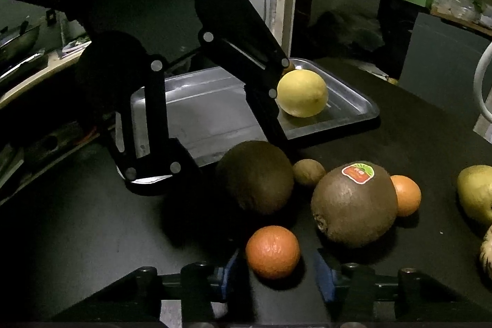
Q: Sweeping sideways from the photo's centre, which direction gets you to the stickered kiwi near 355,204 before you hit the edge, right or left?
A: right
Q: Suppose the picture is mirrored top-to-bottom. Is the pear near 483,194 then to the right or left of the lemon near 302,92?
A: right
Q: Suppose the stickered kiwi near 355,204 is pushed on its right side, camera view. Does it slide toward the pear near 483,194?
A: no
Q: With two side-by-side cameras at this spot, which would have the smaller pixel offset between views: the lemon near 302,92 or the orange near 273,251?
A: the lemon
